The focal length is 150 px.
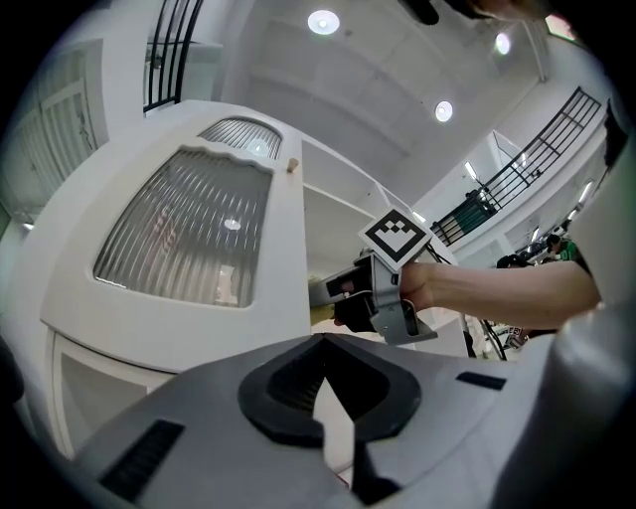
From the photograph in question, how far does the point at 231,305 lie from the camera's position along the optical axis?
12.2cm

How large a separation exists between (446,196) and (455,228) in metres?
1.041

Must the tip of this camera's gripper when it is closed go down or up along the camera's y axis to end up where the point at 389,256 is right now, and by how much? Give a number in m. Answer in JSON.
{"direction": "up", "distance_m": 0.054}

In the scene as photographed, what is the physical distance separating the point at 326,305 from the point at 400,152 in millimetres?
4493

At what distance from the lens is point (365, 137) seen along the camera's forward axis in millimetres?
2840

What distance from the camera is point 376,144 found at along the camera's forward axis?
9.768 ft

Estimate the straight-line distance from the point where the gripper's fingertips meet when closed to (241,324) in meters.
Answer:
0.077

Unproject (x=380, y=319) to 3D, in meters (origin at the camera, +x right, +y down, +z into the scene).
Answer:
(0.068, 0.072, 0.158)

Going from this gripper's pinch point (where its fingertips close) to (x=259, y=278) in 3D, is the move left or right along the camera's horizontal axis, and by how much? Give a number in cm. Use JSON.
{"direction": "left", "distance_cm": 6.9}

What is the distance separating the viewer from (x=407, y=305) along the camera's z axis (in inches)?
6.25

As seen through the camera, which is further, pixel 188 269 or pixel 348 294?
pixel 348 294

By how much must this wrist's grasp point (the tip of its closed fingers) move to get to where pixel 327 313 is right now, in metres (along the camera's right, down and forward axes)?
(0.002, 0.027, 0.097)

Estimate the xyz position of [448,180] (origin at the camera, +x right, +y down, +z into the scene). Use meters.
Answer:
(3.783, -2.272, 3.335)

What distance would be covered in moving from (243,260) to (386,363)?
152mm

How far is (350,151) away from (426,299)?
3995 mm

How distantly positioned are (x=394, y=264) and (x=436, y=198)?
5.234 metres

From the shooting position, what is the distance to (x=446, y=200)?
3.440 m

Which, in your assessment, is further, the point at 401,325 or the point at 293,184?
the point at 293,184

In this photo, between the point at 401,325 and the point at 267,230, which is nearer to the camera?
the point at 401,325

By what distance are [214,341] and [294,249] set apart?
0.132m

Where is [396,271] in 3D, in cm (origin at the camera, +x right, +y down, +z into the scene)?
(7.6, 1.5, 14.2)

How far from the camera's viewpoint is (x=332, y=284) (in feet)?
0.581

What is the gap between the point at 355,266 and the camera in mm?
172

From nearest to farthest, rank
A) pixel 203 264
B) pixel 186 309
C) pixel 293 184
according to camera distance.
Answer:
1. pixel 186 309
2. pixel 203 264
3. pixel 293 184

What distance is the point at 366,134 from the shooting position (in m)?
2.781

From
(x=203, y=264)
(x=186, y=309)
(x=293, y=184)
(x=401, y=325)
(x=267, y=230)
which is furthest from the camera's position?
(x=293, y=184)

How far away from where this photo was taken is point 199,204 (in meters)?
0.152
